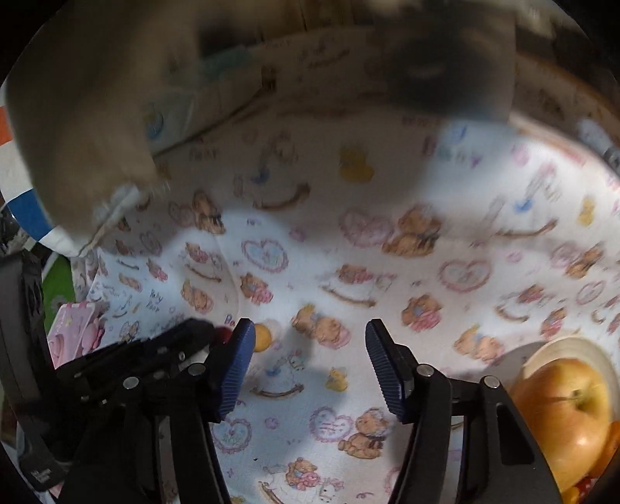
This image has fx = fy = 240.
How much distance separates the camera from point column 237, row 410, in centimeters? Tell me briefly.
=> The camera is 14.7 centimetres from point column 237, row 410.
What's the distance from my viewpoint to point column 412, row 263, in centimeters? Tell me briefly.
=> Estimated at 12.8 centimetres.
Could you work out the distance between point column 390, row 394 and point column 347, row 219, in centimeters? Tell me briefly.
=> It comes to 8.4 centimetres.
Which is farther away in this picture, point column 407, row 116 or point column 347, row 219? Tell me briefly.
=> My answer is point column 347, row 219.
